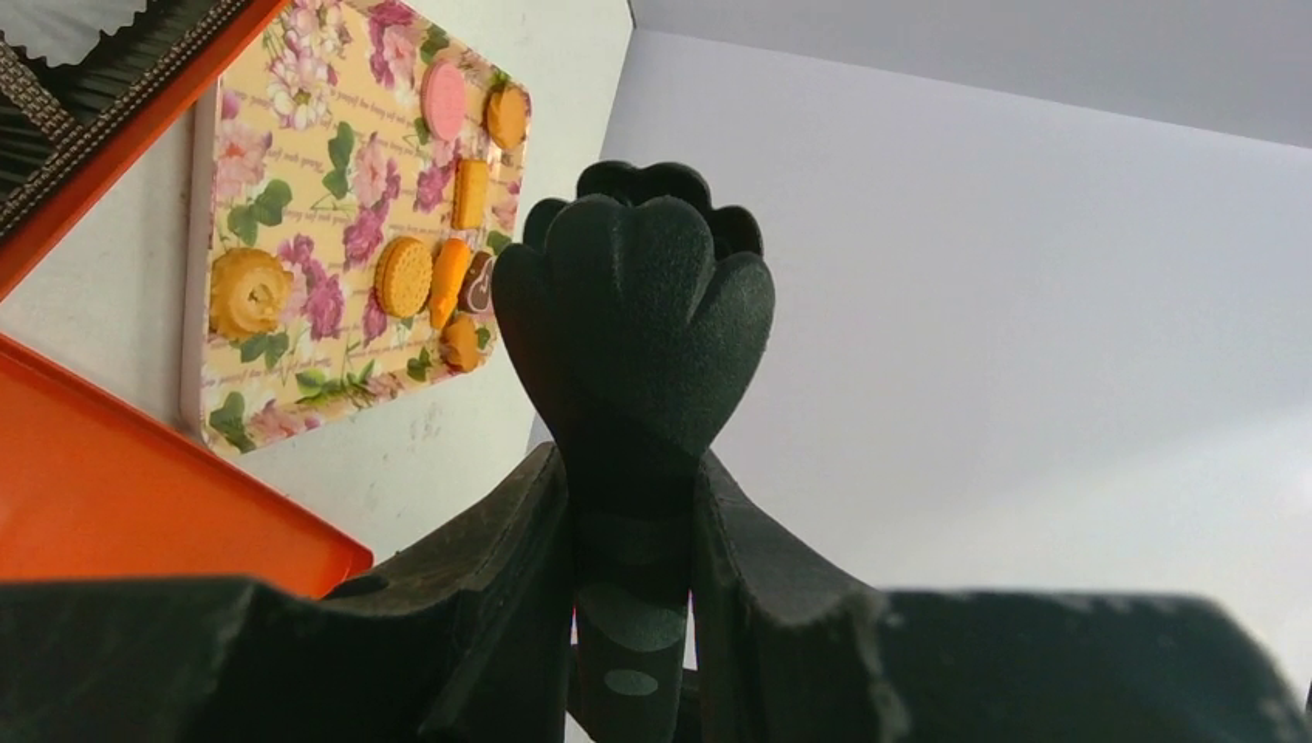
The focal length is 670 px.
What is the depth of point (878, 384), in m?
0.757
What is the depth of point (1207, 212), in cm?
72.2
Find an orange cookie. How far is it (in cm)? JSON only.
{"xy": [508, 101], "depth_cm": 47.0}
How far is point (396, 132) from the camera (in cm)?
37.1
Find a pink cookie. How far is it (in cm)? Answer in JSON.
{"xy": [444, 84], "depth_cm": 39.8}
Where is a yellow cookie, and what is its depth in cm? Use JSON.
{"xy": [403, 277], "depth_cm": 39.1}
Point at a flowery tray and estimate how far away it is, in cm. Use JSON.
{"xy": [325, 166], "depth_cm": 32.0}
